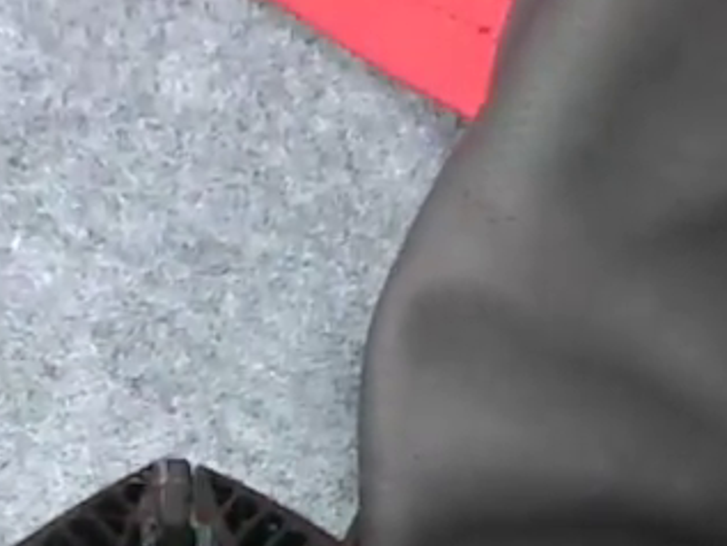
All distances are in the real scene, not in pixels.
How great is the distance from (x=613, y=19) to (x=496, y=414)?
0.185 ft

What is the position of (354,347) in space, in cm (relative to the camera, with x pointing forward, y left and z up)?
(15.9, 0.1, -1.1)

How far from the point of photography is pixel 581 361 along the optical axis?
0.15 meters

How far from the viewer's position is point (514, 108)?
0.491 feet

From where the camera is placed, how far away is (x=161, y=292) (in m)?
0.16

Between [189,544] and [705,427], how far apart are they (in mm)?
80

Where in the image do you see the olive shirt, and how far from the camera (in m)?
(670, 301), 0.154 m

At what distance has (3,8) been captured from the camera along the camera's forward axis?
0.490 ft

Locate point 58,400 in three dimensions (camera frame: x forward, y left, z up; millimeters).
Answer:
(159, 48, -20)

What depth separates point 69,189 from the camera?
154mm

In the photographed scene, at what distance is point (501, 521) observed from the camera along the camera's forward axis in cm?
15.9

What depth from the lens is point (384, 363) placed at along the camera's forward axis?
155mm

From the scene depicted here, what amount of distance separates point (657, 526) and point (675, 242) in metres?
0.04

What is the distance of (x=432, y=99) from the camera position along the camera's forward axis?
0.15 metres
